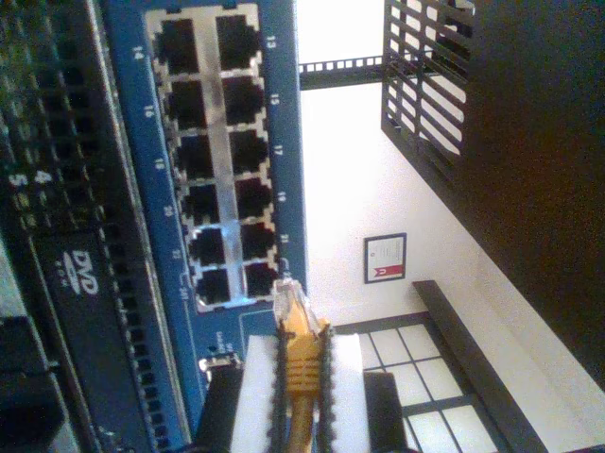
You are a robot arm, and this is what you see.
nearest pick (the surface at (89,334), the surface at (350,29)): the surface at (89,334)
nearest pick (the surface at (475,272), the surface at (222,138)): the surface at (222,138)
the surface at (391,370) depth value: 298 cm
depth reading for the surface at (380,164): 291 cm
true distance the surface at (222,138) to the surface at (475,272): 330 cm
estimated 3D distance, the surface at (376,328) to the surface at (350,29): 165 cm
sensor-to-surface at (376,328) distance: 323 cm
